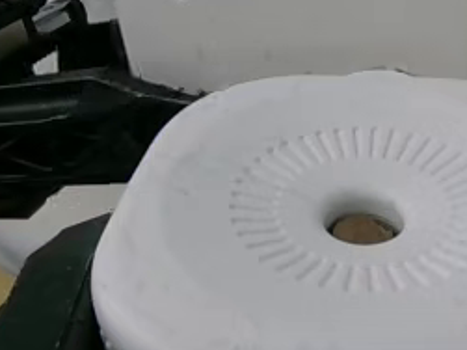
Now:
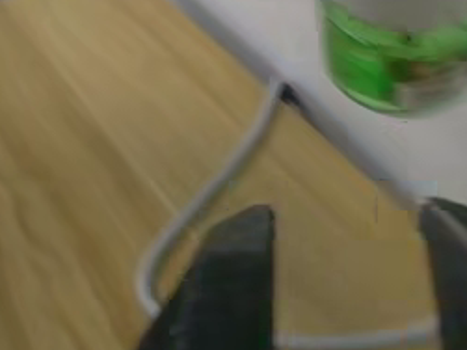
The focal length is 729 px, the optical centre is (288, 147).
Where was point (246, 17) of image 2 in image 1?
hidden
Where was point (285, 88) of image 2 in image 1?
hidden
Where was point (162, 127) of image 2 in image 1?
out of view
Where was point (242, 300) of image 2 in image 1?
on the gripper
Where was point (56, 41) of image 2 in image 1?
out of view
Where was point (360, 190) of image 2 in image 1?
out of view
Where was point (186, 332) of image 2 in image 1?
on the gripper
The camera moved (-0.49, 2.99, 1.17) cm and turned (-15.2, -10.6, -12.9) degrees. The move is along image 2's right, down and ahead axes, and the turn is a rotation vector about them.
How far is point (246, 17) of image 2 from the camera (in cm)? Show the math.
Match in image 1: hidden, so can't triangulate
Depth ≈ 50.3 cm
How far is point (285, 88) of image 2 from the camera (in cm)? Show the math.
Match in image 1: hidden, so can't triangulate
Depth ≈ 48.4 cm
